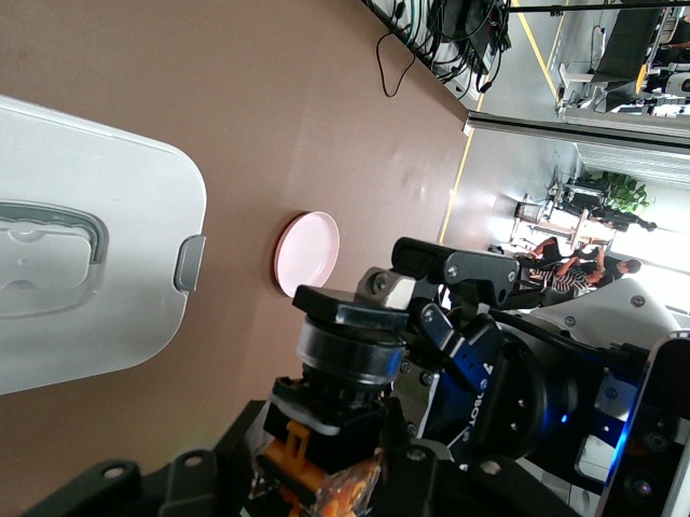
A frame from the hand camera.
Is the gap between the camera and point [516, 317] smaller than 90 mm? Write 1 for yes and 0 for no.

0

Roughly how far is point [230, 349] from the switch at [334, 425] in the actual scene (mm)? Number only.

690

For this image, determine the depth of the switch at [334, 425]. [mm] Number only.

130

Checking: how far is point [267, 450] from point [516, 317] (mm)? Number only.

133

Check which of point [230, 349] and point [497, 400] is farther from the camera.

point [230, 349]

